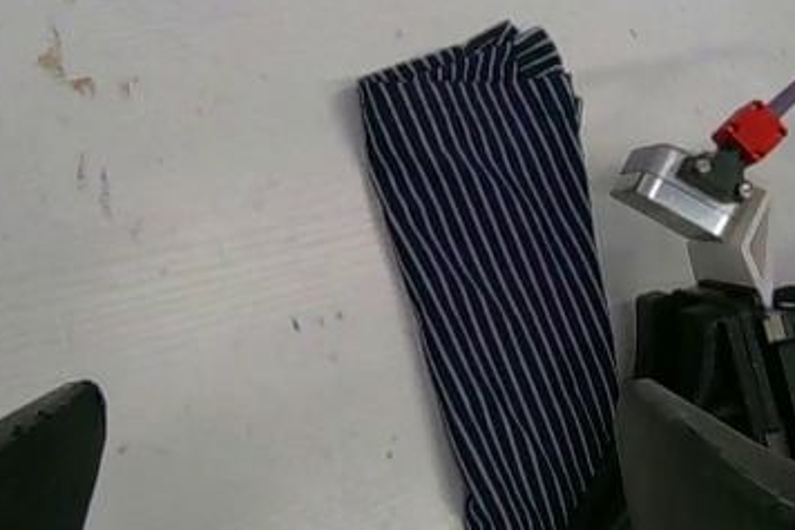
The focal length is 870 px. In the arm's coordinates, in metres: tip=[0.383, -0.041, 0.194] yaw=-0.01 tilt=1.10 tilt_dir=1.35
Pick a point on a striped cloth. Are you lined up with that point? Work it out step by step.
Striped cloth: pixel (472, 126)
Spot straight below the gripper: (176, 420)
Gap right in the image ≈ 0.117 m
Gap up in the image ≈ 0.127 m
Image right, in the arm's axes = (cos(yaw), sin(yaw)) = (cos(-0.01), sin(-0.01)) = (1.000, -0.010)
Image up, in the arm's axes = (-sin(yaw), cos(yaw)) = (0.010, 1.000)
Move = gap right × image right + gap up × image up = 0.117 × (1.000, -0.010) + 0.127 × (0.010, 1.000) = (0.118, 0.126) m
Target = tip + move = (0.383, -0.041) + (0.118, 0.126) = (0.501, 0.085) m
Length of the move = √(0.118² + 0.126²) = 0.173 m
Lined up (within 0.02 m)? 0.173 ≥ 0.02, so no
